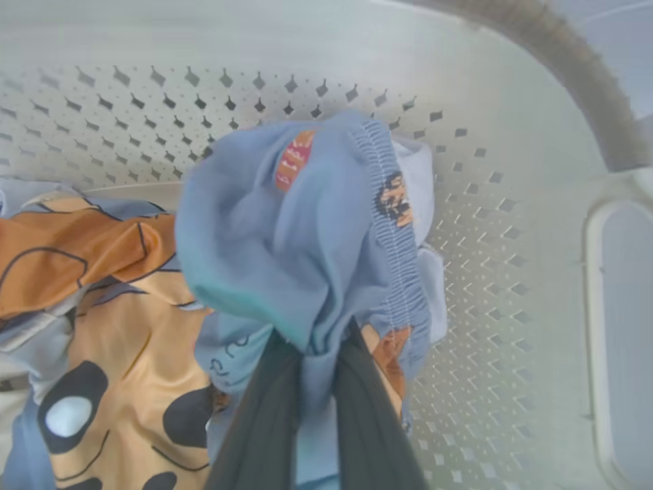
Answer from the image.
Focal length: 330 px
Could you estimate how far the point at x=2, y=326 is from the camera?
Options: 4 inches | 6 inches
6 inches
Tell me: the point at x=164, y=194 or the point at x=129, y=369, which is nearer the camera?
Options: the point at x=129, y=369 | the point at x=164, y=194
the point at x=129, y=369
The point at x=69, y=338: less than 3 inches from camera?
Options: Yes | No
No
what is distance of the point at x=118, y=358 to the camera
Options: 3 inches | 6 inches
6 inches
How much distance lies between the point at x=2, y=326 and the point at x=191, y=446, point to point?
Options: 1 inch | 7 inches | 4 inches | 2 inches
4 inches
Need depth of the point at x=191, y=446 from the camera.
Options: 6 inches | 2 inches | 3 inches | 1 inch
6 inches
Depth estimate for the point at x=145, y=343, please.
Options: 11 inches | 6 inches
6 inches
